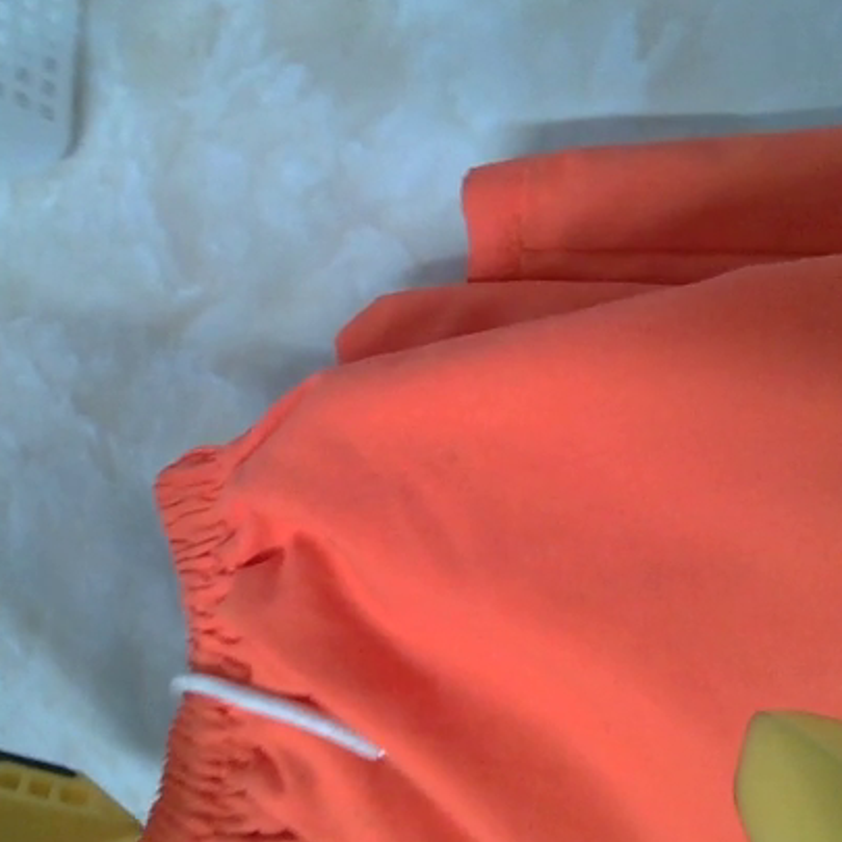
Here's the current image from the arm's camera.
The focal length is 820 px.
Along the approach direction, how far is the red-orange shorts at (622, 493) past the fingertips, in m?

0.063 metres

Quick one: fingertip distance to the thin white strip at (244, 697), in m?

0.133 metres

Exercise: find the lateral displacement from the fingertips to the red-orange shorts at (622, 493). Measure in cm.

5.3 centimetres right

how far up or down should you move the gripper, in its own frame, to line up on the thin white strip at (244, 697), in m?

0.084 metres down

